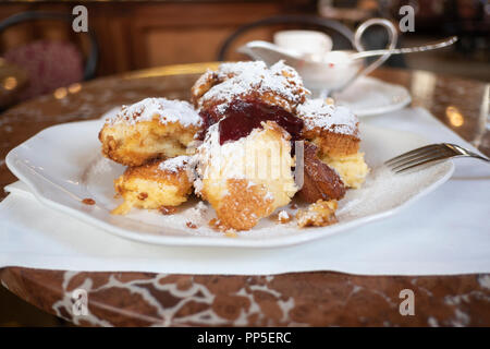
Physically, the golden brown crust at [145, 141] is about 6 cm in length.
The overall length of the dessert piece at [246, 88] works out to 8 cm.
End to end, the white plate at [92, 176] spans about 27 cm.
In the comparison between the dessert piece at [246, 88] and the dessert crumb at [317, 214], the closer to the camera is the dessert crumb.
